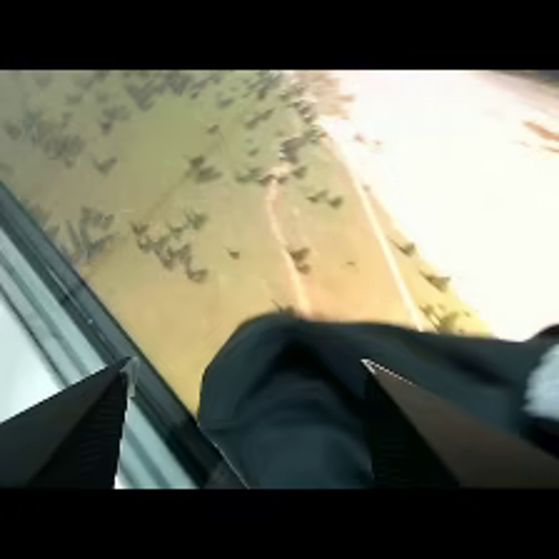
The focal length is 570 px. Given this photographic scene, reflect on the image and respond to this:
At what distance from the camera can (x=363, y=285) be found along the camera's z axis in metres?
0.447

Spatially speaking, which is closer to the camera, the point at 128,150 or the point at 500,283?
the point at 500,283

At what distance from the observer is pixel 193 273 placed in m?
0.516

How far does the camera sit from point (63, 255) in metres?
0.589

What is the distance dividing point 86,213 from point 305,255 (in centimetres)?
25.3

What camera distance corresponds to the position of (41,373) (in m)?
0.543

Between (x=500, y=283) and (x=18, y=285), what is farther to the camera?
(x=18, y=285)

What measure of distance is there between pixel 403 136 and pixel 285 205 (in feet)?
0.377

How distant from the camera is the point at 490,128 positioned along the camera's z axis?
46.1 centimetres

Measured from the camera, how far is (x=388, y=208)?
46.7 cm

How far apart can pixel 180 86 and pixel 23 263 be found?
0.836ft

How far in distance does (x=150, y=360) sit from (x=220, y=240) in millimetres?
124

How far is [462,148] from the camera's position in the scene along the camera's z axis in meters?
0.462

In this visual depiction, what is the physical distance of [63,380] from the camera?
53.0 centimetres

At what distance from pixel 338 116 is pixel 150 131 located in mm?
203

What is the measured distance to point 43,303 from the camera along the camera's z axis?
0.577 meters

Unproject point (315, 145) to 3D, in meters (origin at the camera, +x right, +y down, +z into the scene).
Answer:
(0.066, -0.149, 0.520)

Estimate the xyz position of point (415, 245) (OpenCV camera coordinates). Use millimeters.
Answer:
(134, -50, 444)

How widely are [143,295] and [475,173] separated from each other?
301 millimetres

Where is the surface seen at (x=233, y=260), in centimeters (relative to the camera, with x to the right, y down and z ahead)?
(-0.8, -4.3, 50.5)
